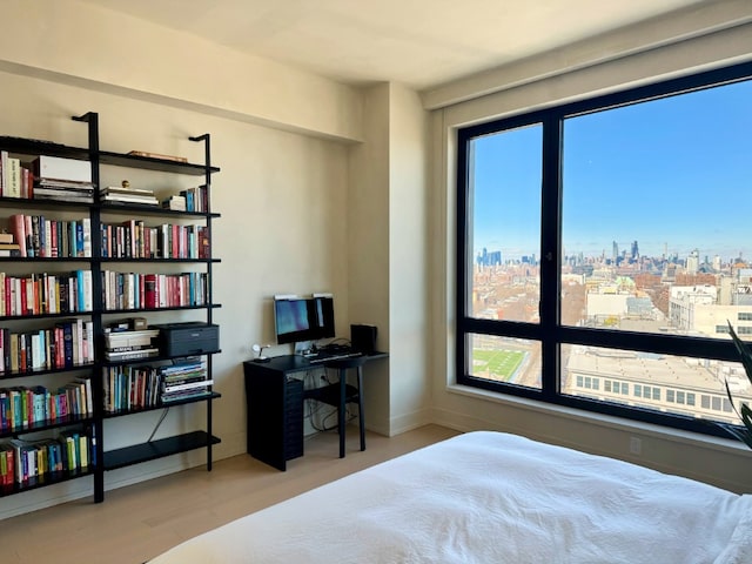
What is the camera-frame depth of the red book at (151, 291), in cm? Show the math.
Edge pixels: (151, 274), (152, 308)
Actual size across the line of sight ≈ 21.4 cm
Size in pixels = sqrt((152 - 151)^2 + (308 - 274)^2) = 34 px
Focal length ≈ 500 px
Depth = focal length * actual size / size in pixels = 500 * 21.4 / 34 = 314.7 cm
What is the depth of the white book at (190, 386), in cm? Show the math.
Edge pixels: (162, 391), (213, 382)
Actual size across the line of sight ≈ 33.1 cm
Size in pixels = sqrt((213 - 162)^2 + (391 - 382)^2) = 52 px
Depth = focal length * actual size / size in pixels = 500 * 33.1 / 52 = 318.3 cm
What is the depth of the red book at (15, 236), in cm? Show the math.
Edge pixels: (14, 215), (14, 256)
Actual size across the line of sight ≈ 21.2 cm
Size in pixels = 256 - 215 = 41 px
Depth = focal length * actual size / size in pixels = 500 * 21.2 / 41 = 258.5 cm
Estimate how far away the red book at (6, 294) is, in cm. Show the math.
Edge pixels: (4, 273), (4, 316)
Actual size across the line of sight ≈ 21.8 cm
Size in pixels = 316 - 273 = 43 px
Depth = focal length * actual size / size in pixels = 500 * 21.8 / 43 = 253.5 cm
